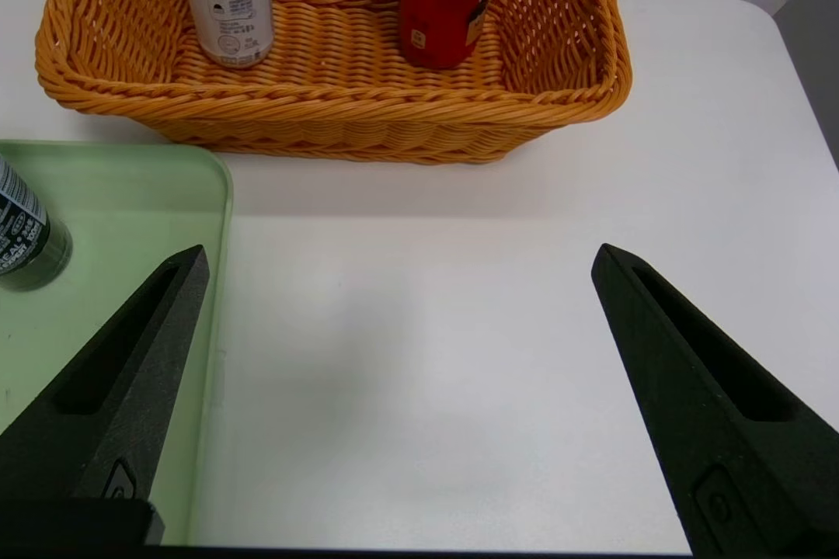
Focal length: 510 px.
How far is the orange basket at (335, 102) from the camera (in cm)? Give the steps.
Actual size ≈ 29.0 cm
Edges: (39, 82), (632, 82)
Size in the image = 632 - 39 = 593 px
Distance = focal length * actual size / size in the image = 510 * 29.0 / 593 = 24.9 cm
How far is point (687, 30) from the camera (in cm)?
39.1
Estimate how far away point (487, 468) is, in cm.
26.1
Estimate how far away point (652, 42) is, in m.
0.39
